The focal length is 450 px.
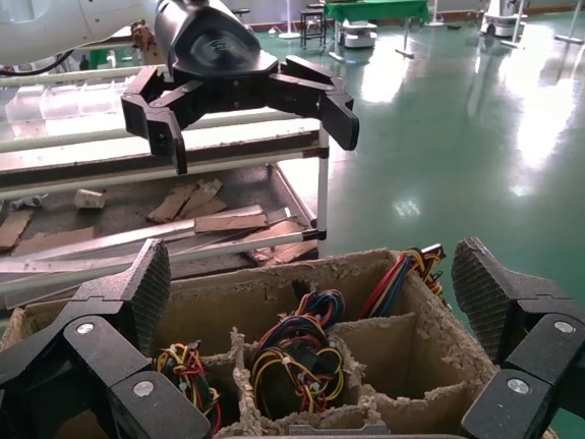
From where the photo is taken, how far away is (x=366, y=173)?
8.863ft

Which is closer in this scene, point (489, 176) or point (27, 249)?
point (27, 249)

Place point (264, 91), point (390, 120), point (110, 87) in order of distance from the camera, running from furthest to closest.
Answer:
point (390, 120), point (110, 87), point (264, 91)

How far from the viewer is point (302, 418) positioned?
0.338 metres

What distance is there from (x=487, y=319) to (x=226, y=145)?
1.018 meters

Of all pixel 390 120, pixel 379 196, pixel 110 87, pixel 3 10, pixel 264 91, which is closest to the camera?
pixel 264 91

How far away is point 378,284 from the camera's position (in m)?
0.454

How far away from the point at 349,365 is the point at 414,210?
2056 mm

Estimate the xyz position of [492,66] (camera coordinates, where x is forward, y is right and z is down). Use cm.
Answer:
(461.2, 205.1, -156.3)

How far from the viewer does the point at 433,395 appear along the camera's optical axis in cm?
35.9

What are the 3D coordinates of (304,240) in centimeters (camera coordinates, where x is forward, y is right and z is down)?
(148.1, 4.0, 7.2)

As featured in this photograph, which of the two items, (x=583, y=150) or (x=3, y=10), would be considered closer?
(x=3, y=10)

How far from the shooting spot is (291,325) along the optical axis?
387 mm

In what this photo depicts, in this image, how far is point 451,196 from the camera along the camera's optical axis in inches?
96.98

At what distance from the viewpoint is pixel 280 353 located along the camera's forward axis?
14.62 inches

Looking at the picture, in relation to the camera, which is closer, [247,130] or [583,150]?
[247,130]

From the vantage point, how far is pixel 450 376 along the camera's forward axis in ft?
1.268

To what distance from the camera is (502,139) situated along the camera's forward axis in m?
3.103

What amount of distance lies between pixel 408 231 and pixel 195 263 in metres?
1.188

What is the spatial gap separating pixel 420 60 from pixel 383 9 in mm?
707

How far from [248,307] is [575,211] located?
237.9cm

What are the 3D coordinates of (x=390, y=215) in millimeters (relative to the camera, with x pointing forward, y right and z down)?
(2316, 504, -20)

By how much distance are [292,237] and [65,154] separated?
710 mm
